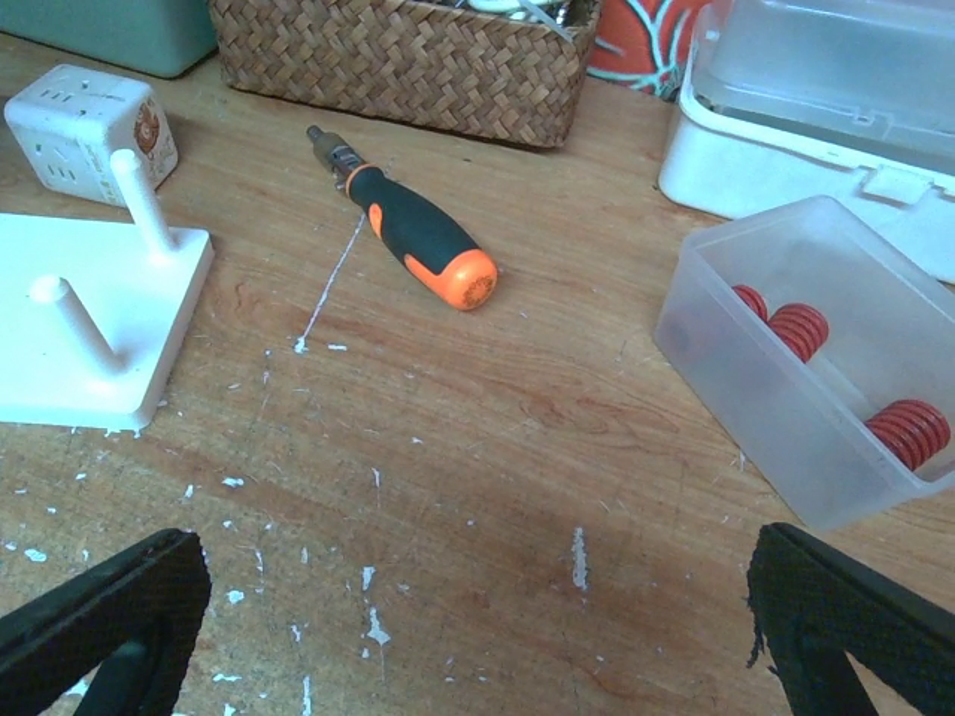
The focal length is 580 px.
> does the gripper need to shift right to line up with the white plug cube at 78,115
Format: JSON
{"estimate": false}
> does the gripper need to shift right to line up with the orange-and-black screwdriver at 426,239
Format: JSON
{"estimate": false}
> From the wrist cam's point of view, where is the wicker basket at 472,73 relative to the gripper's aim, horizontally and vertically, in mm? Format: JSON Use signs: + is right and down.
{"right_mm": -8, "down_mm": -67}
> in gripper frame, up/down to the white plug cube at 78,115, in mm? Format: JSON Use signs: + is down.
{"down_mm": -49}
